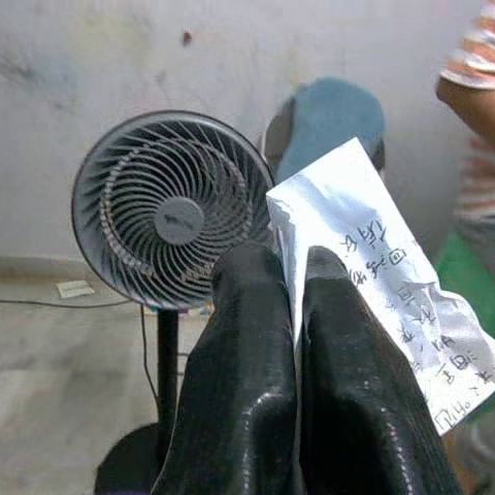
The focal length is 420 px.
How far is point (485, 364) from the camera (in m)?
0.11
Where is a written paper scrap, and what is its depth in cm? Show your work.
Location: (390, 295)
Edge pixels: (280, 181), (459, 421)
Size in pixels = sqrt((459 - 280)**2 + (421 - 181)**2) = 299 px
Real size ~ 7.6 cm
Distance = focal length * real size / size in pixels = 420 * 7.6 / 299 = 10.7 cm
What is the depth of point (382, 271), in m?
0.11
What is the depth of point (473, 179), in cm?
85.5
